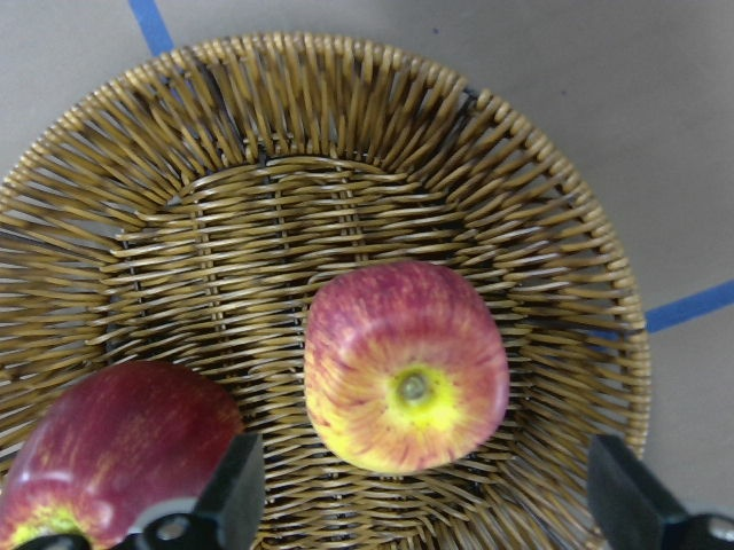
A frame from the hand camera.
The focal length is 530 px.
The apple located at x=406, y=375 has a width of 6.1 cm.
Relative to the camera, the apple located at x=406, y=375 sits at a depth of 15.3 cm.
